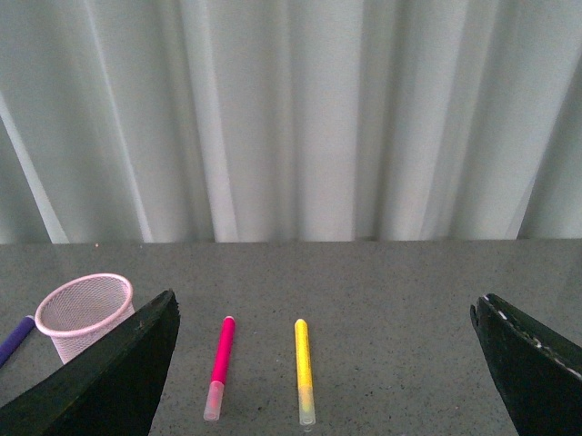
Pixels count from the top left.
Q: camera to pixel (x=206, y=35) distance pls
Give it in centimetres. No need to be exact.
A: 48
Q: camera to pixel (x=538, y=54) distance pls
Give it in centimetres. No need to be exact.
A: 50
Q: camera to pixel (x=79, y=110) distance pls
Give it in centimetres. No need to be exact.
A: 56
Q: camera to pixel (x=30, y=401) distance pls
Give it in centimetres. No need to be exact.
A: 6
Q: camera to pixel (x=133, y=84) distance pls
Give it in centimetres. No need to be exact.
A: 52
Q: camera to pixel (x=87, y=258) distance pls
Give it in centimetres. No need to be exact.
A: 61
